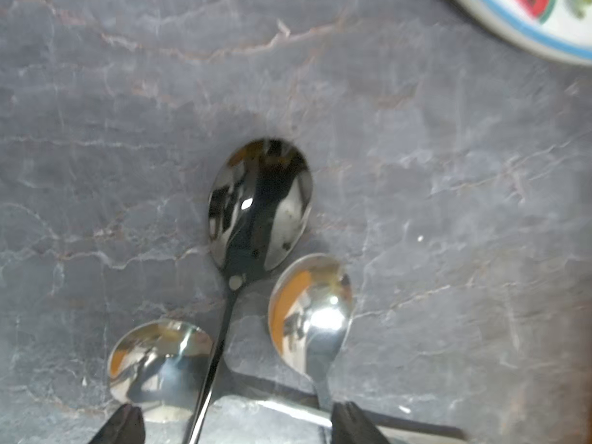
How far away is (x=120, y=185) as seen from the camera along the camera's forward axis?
0.119m

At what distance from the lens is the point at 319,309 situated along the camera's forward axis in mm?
124

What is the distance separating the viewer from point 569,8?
18.6 centimetres

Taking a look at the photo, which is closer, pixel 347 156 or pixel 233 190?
pixel 233 190

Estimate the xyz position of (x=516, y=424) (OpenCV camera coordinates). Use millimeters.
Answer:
(102, 90, 173)

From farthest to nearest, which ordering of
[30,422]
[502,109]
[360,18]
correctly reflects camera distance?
[502,109] → [360,18] → [30,422]

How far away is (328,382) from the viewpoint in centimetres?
14.3

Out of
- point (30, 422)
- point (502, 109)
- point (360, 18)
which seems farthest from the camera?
point (502, 109)

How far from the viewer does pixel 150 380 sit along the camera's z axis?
0.117m

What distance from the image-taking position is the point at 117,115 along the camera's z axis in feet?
0.396

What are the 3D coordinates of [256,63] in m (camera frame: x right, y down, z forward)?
(-0.018, -0.064, 0.141)

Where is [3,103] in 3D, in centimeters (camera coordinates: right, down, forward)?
(-11.2, -4.3, 10.7)

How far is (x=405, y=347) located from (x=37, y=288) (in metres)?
0.156

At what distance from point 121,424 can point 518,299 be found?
181 mm

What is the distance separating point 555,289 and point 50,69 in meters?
0.247

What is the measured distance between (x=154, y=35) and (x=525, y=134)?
0.593 feet

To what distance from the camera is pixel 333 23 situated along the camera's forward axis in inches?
6.09

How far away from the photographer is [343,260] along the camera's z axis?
0.489 feet

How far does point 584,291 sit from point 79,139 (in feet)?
0.808

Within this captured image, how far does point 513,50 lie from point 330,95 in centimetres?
10.0

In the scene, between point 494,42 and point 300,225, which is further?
point 494,42

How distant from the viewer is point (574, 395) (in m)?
0.185

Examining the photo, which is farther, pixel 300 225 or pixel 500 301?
pixel 500 301
